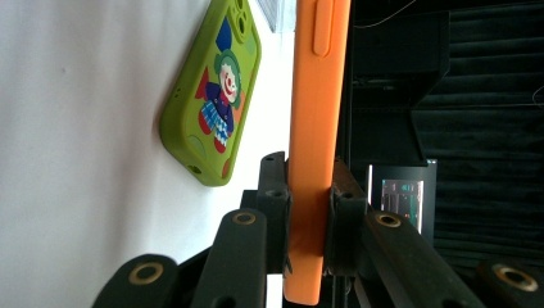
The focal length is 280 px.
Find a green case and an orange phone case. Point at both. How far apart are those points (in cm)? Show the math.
Green case: pixel (204, 112), depth ≈ 17.3 cm
Orange phone case: pixel (322, 14), depth ≈ 6.7 cm
Offset across the image ≈ 5.4 cm
Depth offset = 17.3 − 6.7 = 10.6 cm
Straight-line distance = √(offset across the image² + depth offset²) = √(5.4² + 10.6²) = 11.9 cm
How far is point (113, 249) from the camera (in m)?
0.12
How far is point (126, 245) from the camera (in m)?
0.13
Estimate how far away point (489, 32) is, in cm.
184.9
